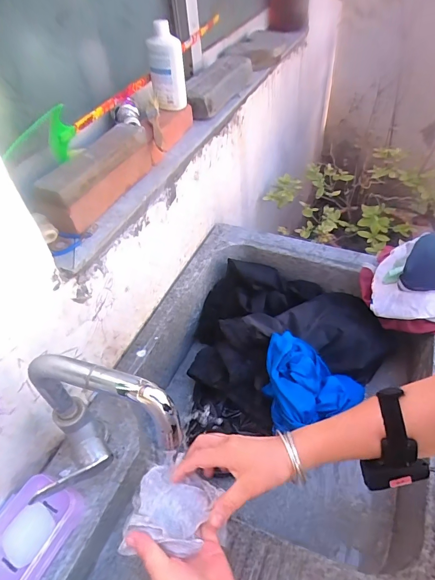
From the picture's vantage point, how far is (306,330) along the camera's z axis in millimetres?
711

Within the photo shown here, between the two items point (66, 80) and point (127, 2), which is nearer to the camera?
point (66, 80)

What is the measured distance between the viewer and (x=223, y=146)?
2.720ft

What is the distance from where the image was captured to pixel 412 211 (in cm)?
120.2

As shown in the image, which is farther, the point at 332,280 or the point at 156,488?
the point at 332,280

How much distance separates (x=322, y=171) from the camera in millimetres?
1184

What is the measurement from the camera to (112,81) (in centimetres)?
67.3

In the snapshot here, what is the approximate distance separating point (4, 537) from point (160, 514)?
216mm

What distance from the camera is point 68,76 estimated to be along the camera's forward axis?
22.69 inches

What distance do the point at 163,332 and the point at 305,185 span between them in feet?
2.35

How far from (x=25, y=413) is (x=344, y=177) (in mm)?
1063

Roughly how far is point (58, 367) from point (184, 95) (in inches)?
21.75

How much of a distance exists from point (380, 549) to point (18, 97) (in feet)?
2.85

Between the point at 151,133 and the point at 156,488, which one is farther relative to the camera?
the point at 151,133

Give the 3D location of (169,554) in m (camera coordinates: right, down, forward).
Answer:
(-0.049, 0.270, 0.362)

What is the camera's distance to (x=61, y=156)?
540 mm

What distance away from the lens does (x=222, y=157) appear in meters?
0.84

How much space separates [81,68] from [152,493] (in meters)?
0.66

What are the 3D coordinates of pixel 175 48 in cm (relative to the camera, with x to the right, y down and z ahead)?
(-7.1, -41.0, 60.3)

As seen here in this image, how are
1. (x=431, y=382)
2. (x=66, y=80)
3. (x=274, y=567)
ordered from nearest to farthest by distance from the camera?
(x=431, y=382)
(x=274, y=567)
(x=66, y=80)

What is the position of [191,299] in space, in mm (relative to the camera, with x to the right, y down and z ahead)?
(-55, 20, 751)

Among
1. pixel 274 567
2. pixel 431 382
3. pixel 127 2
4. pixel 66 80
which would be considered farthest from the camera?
pixel 127 2

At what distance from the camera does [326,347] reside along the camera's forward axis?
0.71m
